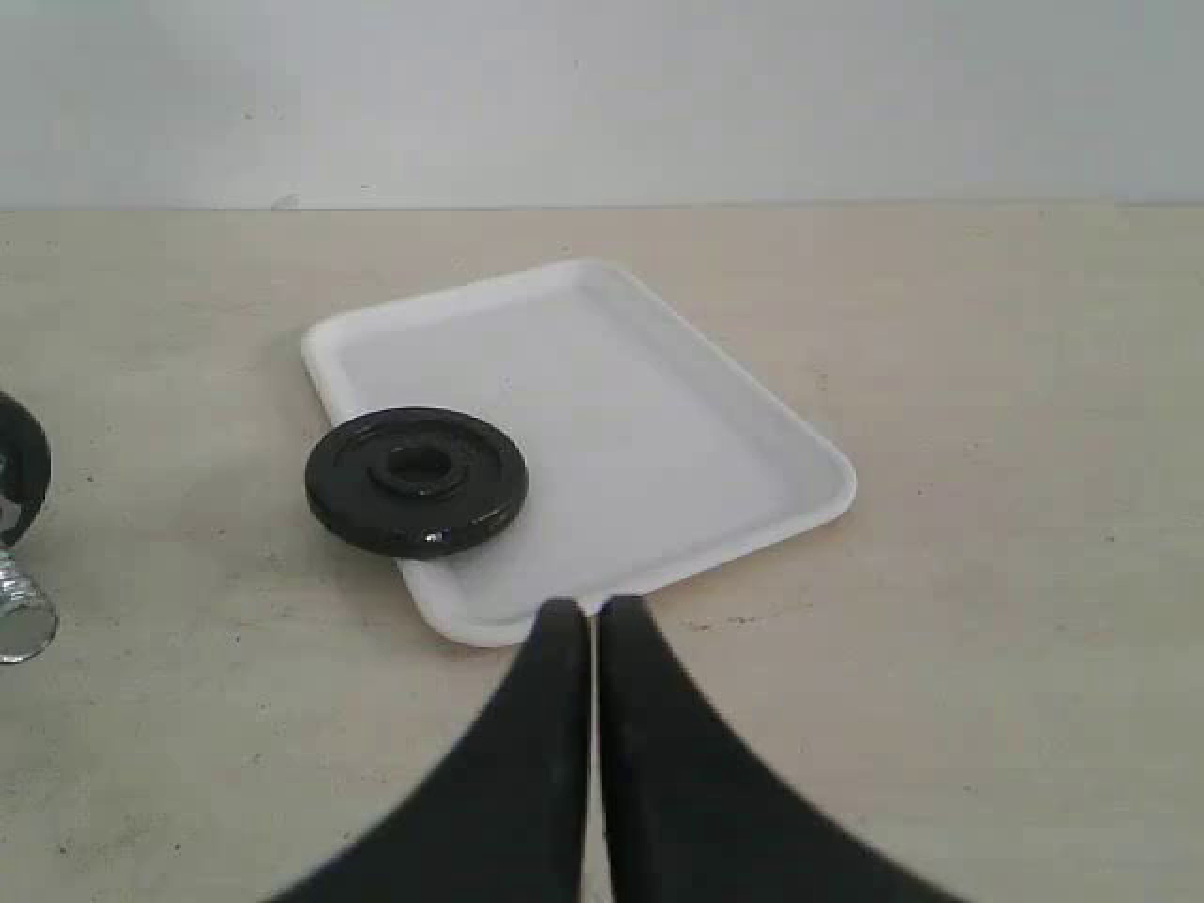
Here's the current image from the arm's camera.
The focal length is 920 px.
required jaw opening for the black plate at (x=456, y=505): 3.6 inches
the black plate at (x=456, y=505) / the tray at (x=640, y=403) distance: 5.1 inches
